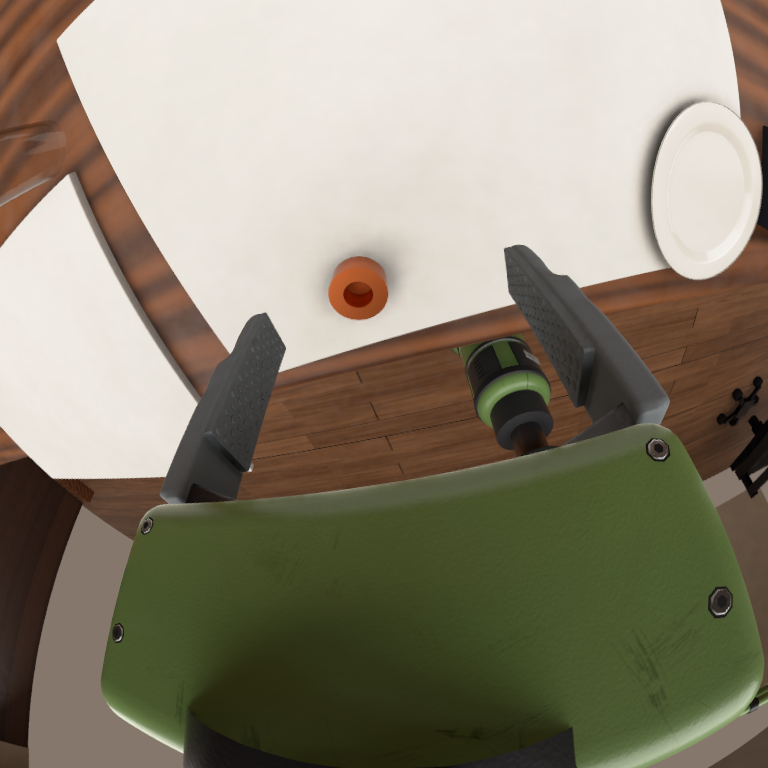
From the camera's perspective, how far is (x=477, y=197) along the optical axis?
213mm

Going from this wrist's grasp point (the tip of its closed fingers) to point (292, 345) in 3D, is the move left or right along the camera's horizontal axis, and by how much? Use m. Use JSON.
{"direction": "left", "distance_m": 0.083}

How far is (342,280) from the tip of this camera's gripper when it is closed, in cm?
10.5

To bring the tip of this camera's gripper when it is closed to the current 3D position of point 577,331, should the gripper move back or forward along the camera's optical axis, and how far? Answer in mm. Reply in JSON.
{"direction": "back", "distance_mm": 63}

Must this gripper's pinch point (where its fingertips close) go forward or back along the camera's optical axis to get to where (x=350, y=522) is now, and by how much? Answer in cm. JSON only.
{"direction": "back", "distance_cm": 9.5}

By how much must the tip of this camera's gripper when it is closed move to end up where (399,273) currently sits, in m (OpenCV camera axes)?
(0.011, -0.049, 0.113)

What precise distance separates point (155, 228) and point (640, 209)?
40.1 cm

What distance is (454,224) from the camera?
227 millimetres

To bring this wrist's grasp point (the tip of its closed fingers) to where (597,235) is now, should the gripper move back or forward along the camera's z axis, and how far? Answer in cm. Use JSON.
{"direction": "forward", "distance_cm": 8.4}

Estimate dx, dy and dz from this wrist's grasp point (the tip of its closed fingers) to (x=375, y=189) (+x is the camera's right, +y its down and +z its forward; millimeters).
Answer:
(-7, -98, 68)

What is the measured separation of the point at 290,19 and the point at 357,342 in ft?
0.870

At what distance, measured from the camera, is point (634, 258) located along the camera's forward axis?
0.236 m

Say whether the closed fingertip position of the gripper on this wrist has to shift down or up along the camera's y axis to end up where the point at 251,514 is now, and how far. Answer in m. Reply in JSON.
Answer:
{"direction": "down", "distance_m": 0.058}

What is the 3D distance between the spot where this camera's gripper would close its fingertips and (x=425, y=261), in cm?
12.5

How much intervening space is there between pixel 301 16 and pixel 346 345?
0.878 feet

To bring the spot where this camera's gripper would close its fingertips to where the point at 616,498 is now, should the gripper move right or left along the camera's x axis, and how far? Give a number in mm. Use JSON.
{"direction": "right", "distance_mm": 30}

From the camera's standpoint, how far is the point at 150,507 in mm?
2283

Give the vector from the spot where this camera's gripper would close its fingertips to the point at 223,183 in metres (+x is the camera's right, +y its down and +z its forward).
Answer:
(-0.116, -0.108, 0.056)

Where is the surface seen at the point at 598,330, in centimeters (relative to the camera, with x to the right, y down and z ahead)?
(5.5, -1.4, 7.6)

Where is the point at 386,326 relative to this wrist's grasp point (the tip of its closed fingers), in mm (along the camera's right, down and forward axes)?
(1, -13, 146)
